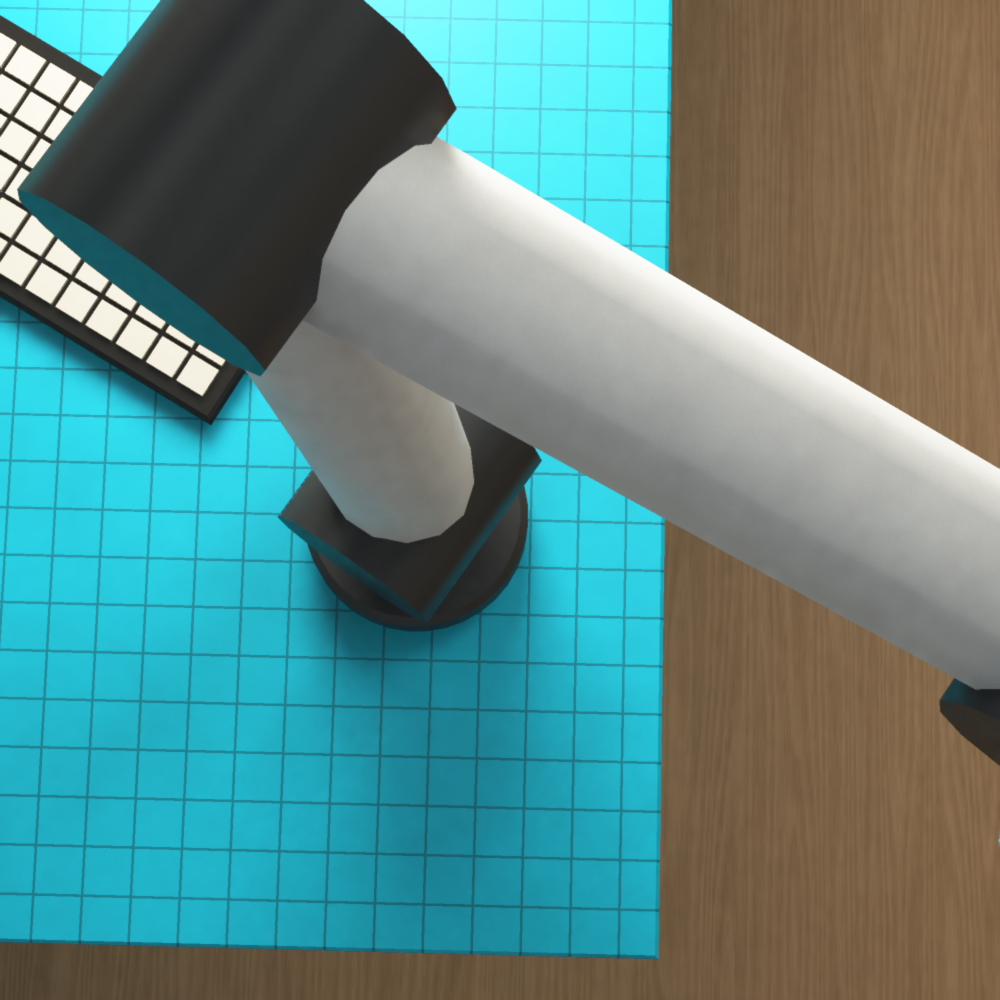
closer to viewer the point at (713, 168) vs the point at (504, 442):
point at (504, 442)
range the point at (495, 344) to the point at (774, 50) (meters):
1.58
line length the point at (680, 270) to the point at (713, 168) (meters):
0.10
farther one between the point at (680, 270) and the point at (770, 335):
point at (680, 270)
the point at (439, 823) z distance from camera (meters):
1.21
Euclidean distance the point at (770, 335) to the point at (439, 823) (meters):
0.54
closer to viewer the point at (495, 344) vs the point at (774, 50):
point at (495, 344)
